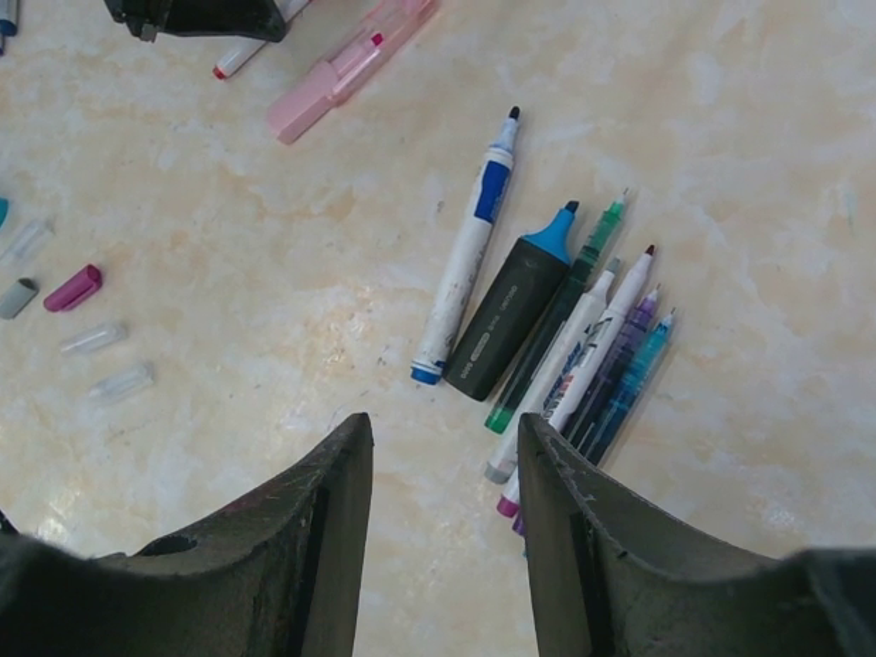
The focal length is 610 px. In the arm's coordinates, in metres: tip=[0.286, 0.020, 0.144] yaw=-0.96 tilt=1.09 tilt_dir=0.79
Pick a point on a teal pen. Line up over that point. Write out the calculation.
Teal pen: at (643, 367)
Where the gripper would land: (547, 443)
Offset right in the picture ≈ 0.043 m
Offset up in the picture ≈ 0.031 m
Picture right, in the arm's axes = (cos(yaw), sin(yaw)) = (cos(-0.96), sin(-0.96)) = (0.574, -0.819)
Picture up, in the arm's axes = (-sin(yaw), cos(yaw)) = (0.819, 0.574)
Move = offset right × picture right + offset up × picture up = 0.043 × (0.574, -0.819) + 0.031 × (0.819, 0.574) = (0.050, -0.017) m
Target = tip + move = (0.286, 0.020) + (0.050, -0.017) = (0.336, 0.003) m
Distance to move = √(0.050² + (-0.017)²) = 0.053 m
Lined up before the move (within 0.02 m)? 0.053 ≥ 0.02, so no
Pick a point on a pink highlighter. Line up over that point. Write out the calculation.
Pink highlighter: at (347, 67)
Where the gripper would land: (547, 443)
Offset right in the picture ≈ -0.102 m
Offset up in the picture ≈ 0.202 m
Picture right, in the arm's axes = (cos(yaw), sin(yaw)) = (cos(-0.96), sin(-0.96)) = (0.574, -0.819)
Picture up, in the arm's axes = (-sin(yaw), cos(yaw)) = (0.819, 0.574)
Move = offset right × picture right + offset up × picture up = -0.102 × (0.574, -0.819) + 0.202 × (0.819, 0.574) = (0.107, 0.199) m
Target = tip + move = (0.286, 0.020) + (0.107, 0.199) = (0.393, 0.219) m
Distance to move = √(0.107² + 0.199²) = 0.226 m
Lined up before the move (within 0.02 m)? 0.226 ≥ 0.02, so no
